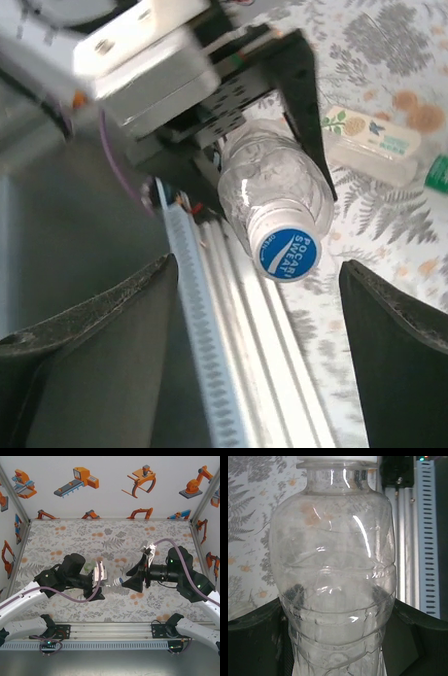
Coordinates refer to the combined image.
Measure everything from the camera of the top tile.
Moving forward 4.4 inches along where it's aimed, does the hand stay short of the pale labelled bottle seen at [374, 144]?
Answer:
Yep.
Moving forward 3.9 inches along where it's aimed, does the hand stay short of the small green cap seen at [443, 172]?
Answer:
Yep.
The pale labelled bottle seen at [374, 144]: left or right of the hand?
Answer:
Right.
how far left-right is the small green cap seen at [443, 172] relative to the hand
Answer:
Right 0.193 meters.
